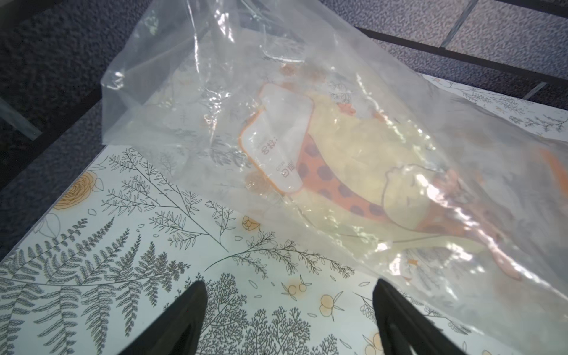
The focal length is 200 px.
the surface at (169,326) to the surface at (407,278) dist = 7.6 in
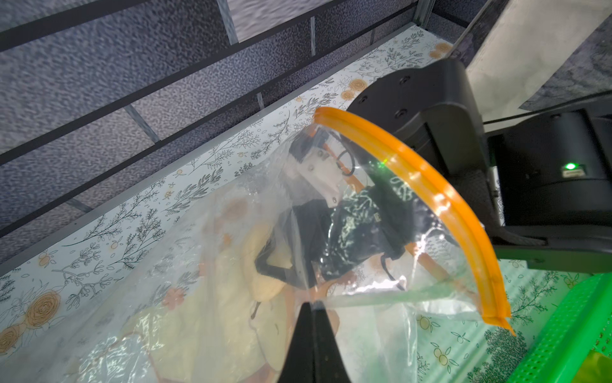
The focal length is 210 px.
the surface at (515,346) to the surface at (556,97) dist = 12.0 in
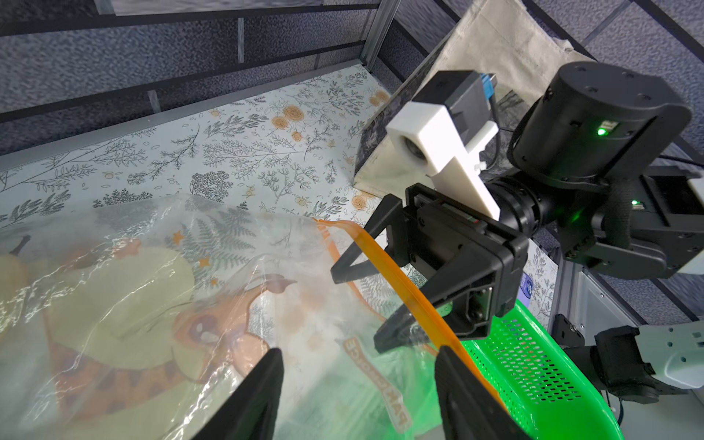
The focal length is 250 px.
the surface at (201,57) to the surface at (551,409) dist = 29.0 in
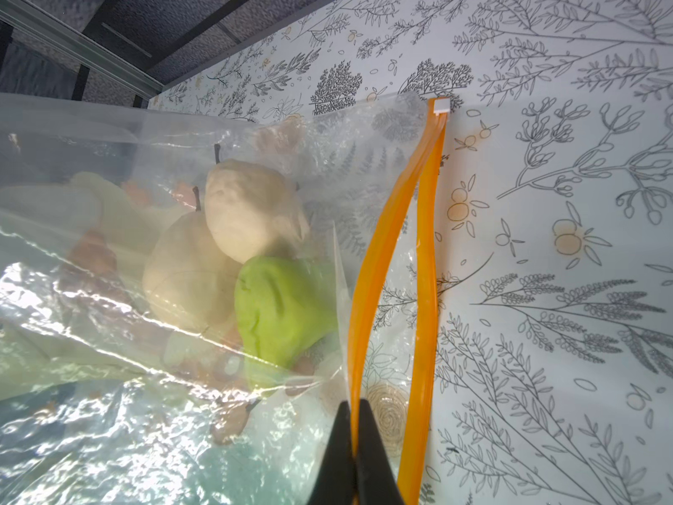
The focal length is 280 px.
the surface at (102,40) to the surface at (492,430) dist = 30.4 in
